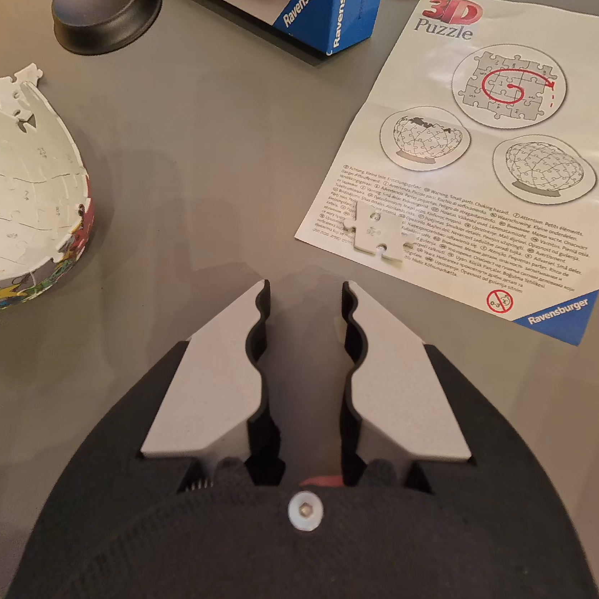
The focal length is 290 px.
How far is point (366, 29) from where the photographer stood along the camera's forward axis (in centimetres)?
19.8

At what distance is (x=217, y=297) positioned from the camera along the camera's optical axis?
6.47 inches

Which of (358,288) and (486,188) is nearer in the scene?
(358,288)

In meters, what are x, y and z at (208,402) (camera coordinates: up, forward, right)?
(-0.027, 0.073, -0.023)

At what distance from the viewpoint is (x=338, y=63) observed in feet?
0.67

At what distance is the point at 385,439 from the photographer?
0.209 feet

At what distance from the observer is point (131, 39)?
0.770ft

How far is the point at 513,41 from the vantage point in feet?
0.62

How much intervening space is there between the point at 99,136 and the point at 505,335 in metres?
0.28

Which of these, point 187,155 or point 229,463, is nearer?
point 229,463

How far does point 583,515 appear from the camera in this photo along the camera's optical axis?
11.2 cm

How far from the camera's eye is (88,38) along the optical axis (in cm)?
23.2

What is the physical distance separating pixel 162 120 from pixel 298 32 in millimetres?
106

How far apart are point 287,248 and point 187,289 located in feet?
0.20

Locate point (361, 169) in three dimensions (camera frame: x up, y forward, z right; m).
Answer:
(0.077, 0.176, 0.037)

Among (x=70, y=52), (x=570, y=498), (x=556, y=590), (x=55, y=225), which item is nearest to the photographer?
(x=556, y=590)

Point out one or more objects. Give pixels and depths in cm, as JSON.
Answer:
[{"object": "instruction sheet", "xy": [482, 154], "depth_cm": 16.8}, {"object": "half-built puzzle ball", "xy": [16, 191], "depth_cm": 18.5}, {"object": "counter", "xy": [202, 154], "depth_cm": 19.6}]

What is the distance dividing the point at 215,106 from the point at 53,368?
0.19 meters
